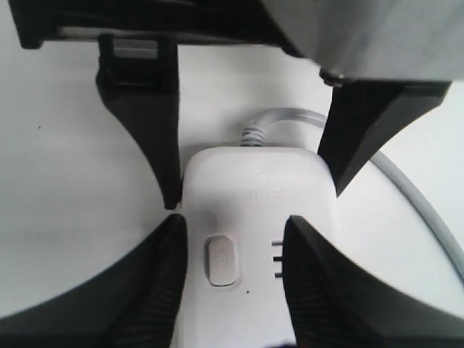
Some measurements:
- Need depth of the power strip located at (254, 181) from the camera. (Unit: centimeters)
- 15.7 centimeters
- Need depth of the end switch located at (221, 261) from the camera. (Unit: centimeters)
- 14.3 centimeters
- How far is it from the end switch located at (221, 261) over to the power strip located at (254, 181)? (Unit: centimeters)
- 3.7 centimeters
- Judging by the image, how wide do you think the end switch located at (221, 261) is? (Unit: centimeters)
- 1.2 centimeters
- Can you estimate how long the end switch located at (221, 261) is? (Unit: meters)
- 0.019 meters
